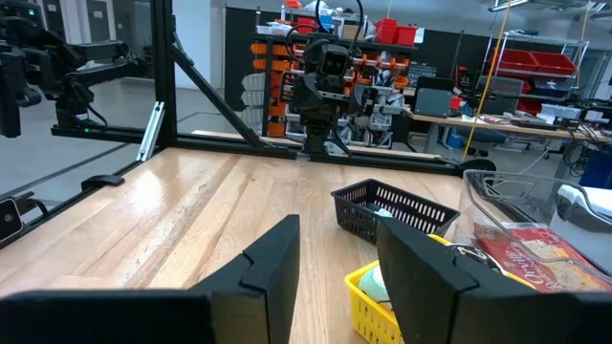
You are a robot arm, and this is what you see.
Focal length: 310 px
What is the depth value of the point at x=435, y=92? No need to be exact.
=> It's roughly 219 cm from the lens.
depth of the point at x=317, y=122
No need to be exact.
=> That's 72 cm.
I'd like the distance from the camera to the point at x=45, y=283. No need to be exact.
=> It's roughly 31 cm from the lens.
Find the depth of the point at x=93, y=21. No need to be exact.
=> Estimated at 414 cm.
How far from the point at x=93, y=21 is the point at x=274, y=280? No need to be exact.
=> Straight line: 541 cm.
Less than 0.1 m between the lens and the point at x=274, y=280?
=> Yes
